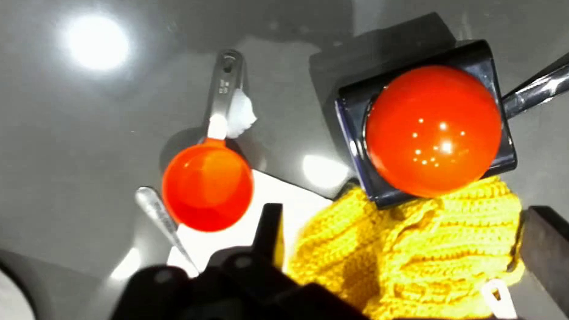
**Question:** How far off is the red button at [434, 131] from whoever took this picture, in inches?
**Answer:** around 11 in

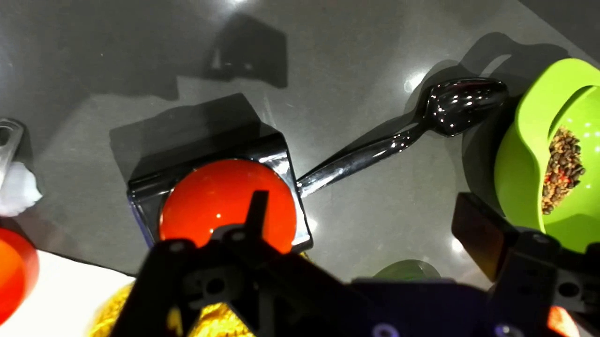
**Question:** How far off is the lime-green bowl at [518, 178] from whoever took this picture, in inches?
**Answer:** around 13 in

